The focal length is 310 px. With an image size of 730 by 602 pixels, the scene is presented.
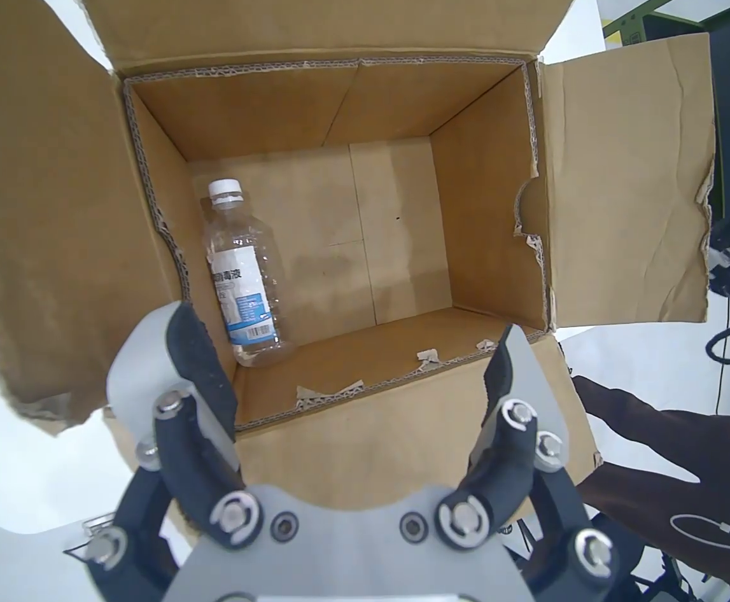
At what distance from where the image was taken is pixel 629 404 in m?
1.02

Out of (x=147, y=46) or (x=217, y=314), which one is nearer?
(x=147, y=46)

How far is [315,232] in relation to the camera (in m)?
0.36

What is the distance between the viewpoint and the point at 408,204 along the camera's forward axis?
39.0 centimetres

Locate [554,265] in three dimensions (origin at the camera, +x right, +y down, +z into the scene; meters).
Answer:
(0.167, -0.032, 0.272)

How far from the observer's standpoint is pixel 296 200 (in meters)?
0.35

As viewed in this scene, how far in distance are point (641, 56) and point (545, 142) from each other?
0.09 meters

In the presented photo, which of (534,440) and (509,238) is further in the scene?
(509,238)

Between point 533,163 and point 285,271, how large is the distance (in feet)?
0.87

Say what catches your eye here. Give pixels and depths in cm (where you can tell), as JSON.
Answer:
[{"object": "clear plastic bottle", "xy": [247, 281]}, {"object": "box floor", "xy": [388, 227], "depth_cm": 38.6}]

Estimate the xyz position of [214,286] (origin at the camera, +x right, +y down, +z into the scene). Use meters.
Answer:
(-0.148, -0.014, 0.292)

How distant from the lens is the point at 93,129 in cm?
14.2

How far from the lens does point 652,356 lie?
157.8 centimetres

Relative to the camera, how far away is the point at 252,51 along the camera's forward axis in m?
0.18

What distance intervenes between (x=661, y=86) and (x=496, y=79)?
0.409 feet

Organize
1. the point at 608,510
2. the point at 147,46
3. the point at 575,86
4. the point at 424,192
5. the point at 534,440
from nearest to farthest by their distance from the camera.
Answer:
the point at 534,440, the point at 147,46, the point at 575,86, the point at 424,192, the point at 608,510

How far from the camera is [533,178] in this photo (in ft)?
0.89

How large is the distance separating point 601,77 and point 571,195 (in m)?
0.09
